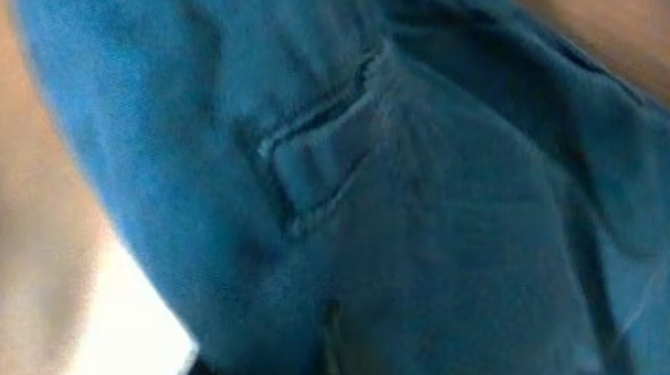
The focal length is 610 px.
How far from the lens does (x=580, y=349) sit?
28.5 centimetres

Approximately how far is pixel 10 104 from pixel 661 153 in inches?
11.72

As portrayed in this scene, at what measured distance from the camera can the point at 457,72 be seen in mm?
266

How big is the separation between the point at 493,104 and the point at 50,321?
8.61 inches

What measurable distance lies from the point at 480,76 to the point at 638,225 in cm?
9.6

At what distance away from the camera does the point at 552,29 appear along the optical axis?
26.3 centimetres

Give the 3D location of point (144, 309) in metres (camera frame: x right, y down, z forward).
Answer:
(-0.085, 0.054, 0.269)

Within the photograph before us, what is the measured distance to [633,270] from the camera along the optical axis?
283mm

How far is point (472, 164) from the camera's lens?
10.73 inches

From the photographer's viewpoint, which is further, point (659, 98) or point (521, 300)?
point (521, 300)

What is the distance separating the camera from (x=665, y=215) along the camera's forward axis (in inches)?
11.00

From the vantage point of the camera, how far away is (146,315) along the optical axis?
0.883 feet

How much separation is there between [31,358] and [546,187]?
241mm

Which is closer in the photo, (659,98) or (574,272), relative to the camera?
(659,98)

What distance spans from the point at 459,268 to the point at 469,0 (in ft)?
0.38

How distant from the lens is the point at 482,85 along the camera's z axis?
0.27m

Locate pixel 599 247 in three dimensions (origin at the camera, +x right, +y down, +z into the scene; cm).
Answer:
(11.5, 2.6, 28.5)

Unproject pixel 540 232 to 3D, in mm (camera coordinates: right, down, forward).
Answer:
(88, 19, 277)

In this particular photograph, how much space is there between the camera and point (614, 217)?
284 mm

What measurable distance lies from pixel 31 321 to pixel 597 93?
10.50 inches
